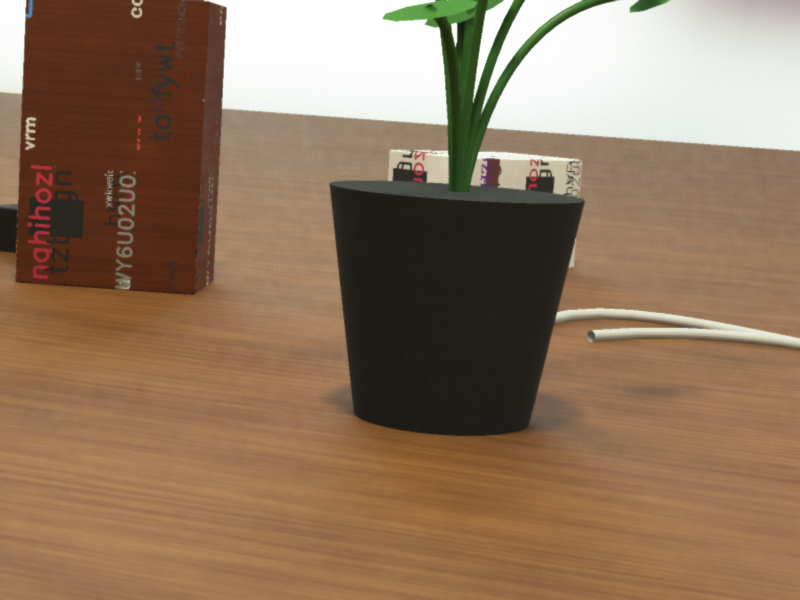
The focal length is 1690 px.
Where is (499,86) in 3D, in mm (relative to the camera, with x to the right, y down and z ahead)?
(37, -79, 626)

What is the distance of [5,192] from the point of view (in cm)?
156.5

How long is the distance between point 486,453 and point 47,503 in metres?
0.165

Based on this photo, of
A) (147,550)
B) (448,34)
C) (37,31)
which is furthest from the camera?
(37,31)

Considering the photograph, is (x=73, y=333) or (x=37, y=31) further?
(x=37, y=31)

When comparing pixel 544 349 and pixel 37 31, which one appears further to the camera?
pixel 37 31

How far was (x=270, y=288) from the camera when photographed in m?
0.990

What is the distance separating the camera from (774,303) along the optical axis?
108.1 centimetres

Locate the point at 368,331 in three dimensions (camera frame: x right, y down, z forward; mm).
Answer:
(-11, 11, 609)

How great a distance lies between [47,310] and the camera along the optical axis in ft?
2.772

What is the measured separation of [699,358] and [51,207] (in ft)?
1.198

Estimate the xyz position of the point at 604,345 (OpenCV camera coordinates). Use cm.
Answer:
(10.3, 2.3, 85.0)

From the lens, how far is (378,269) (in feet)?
1.963

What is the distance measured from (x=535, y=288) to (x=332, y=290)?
407mm

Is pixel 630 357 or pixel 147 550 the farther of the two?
pixel 630 357

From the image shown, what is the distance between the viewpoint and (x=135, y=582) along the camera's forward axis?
0.410m

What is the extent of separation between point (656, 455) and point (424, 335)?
0.092 metres

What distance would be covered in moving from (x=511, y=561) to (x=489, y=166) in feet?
2.310

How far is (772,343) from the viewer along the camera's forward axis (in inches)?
34.75

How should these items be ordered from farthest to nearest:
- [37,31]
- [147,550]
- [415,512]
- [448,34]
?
[37,31]
[448,34]
[415,512]
[147,550]

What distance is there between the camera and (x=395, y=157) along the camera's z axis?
1.163 metres

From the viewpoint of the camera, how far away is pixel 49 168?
933 mm

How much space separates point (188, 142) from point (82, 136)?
59 millimetres
